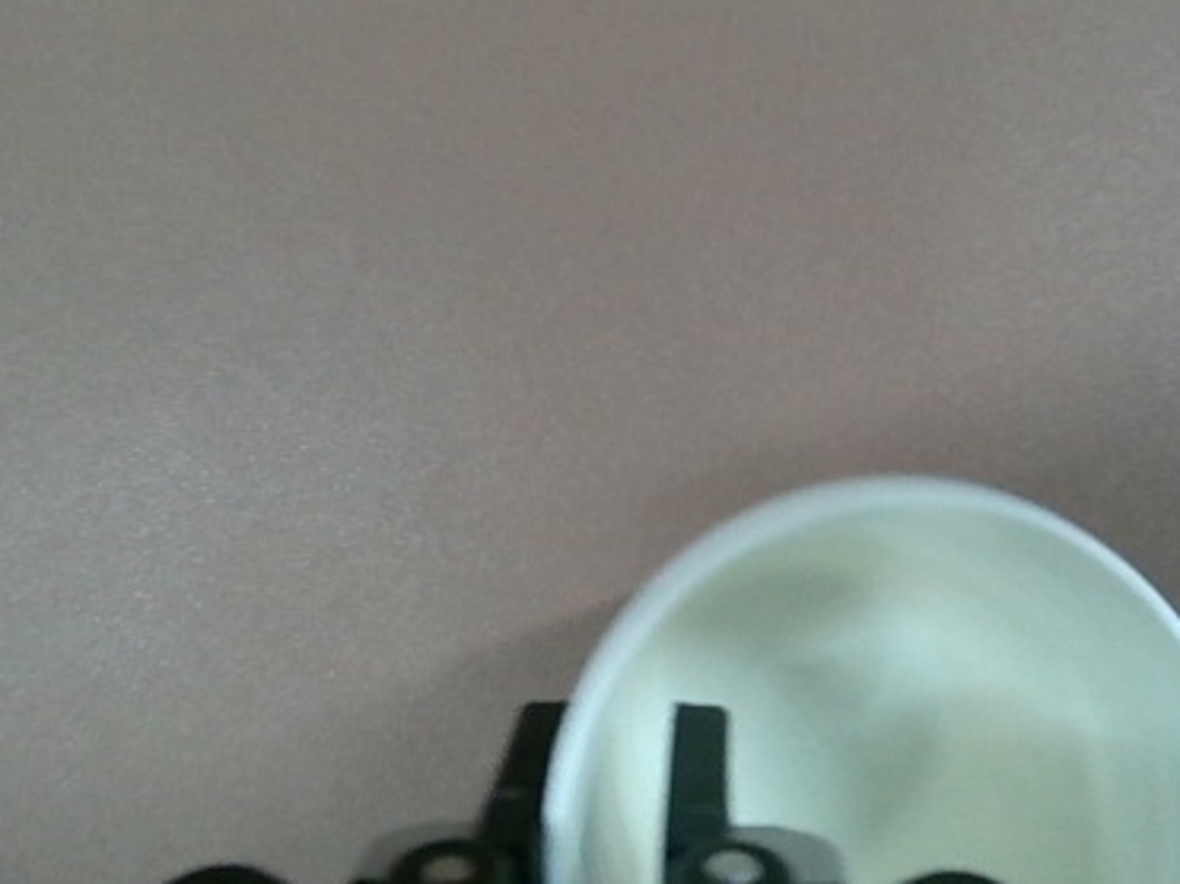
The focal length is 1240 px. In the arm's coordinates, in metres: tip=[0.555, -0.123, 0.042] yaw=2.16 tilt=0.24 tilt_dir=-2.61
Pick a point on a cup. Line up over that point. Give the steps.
Cup: pixel (952, 685)
Where the gripper would land: (619, 823)
Gap right in the image ≈ 0.051 m
Gap up in the image ≈ 0.014 m
Image right, in the arm's axes = (cos(yaw), sin(yaw)) = (cos(2.16), sin(2.16)) = (-0.556, 0.831)
Image up, in the arm's axes = (-sin(yaw), cos(yaw)) = (-0.831, -0.556)
Move = gap right * image right + gap up * image up = 0.051 * (-0.556, 0.831) + 0.014 * (-0.831, -0.556) = (-0.040, 0.035) m
Goal = tip + move = (0.555, -0.123) + (-0.040, 0.035) = (0.515, -0.088) m
Distance to move = sqrt((-0.040)^2 + 0.035^2) = 0.053 m
Lined up to begin with (within 0.02 m)? 0.053 >= 0.02, so no
